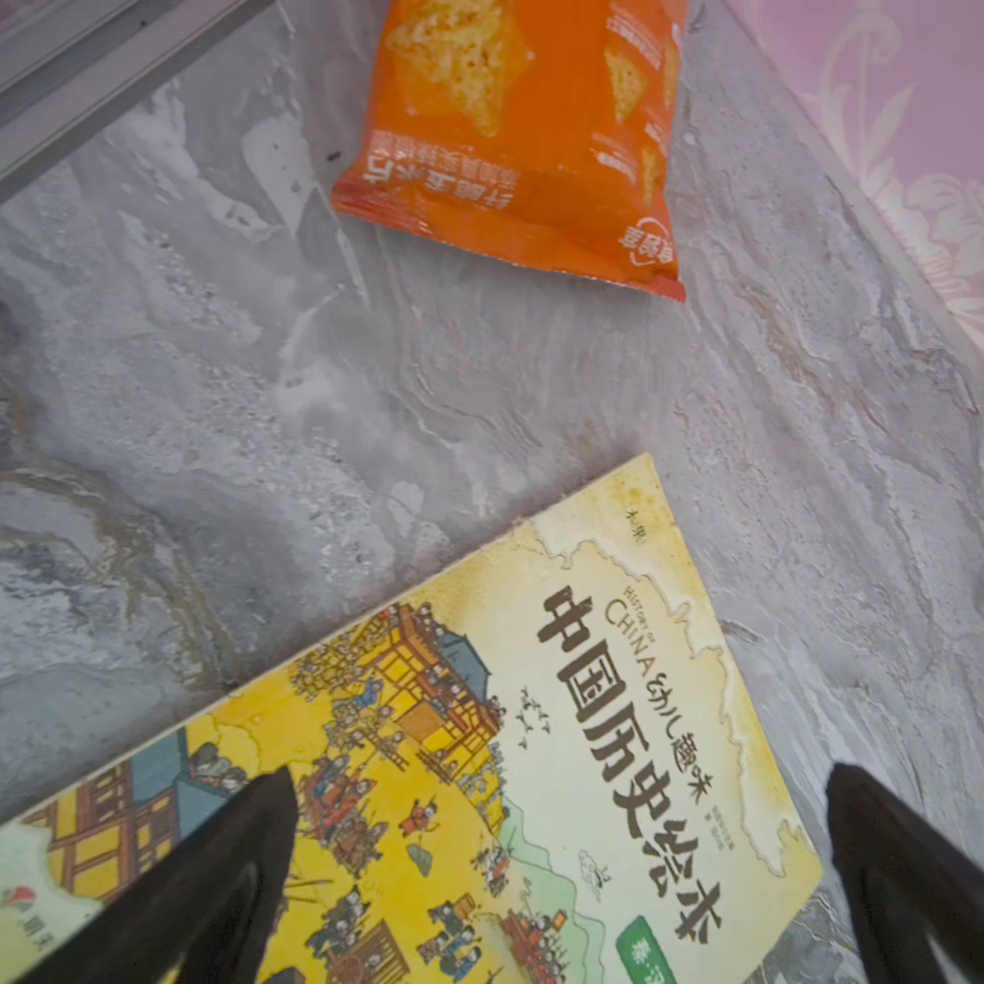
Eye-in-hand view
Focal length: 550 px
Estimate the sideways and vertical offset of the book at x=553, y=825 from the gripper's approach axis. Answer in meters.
left by 0.003, down by 0.105
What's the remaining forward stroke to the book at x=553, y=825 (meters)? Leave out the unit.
0.063
